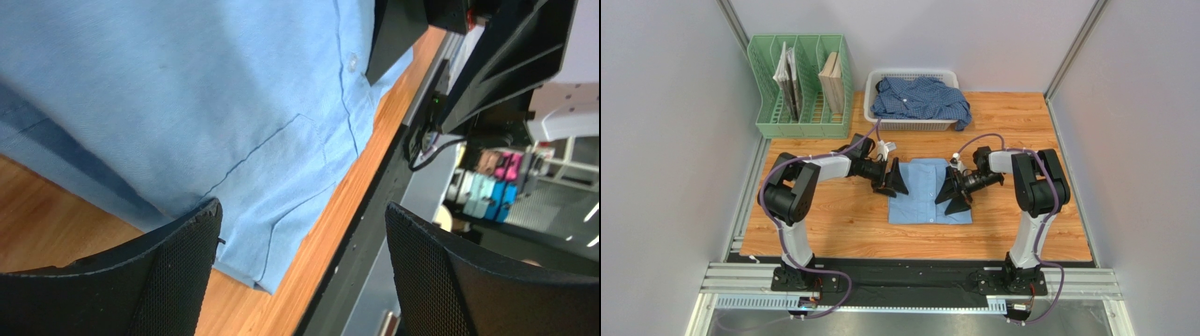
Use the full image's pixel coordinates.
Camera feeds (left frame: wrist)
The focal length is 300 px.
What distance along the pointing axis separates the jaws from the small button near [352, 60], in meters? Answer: Approx. 0.126 m.
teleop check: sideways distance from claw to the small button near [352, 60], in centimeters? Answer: 3.6 cm to the right.
